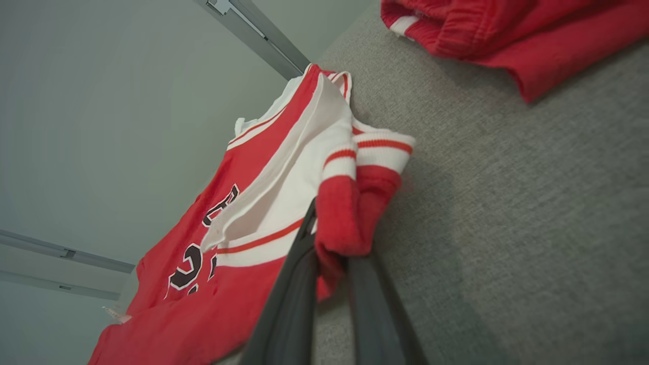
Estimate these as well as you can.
### What distance separates point (405,287) from the camera, in mm?
Roughly 104 mm

### Judging from the image, how far is point (181,135) from point (527,235), in mm?
Roughly 680 mm

### I'm trying to figure out if point (181,135) or point (449,317) is closer to the camera. Which?
Point (449,317)

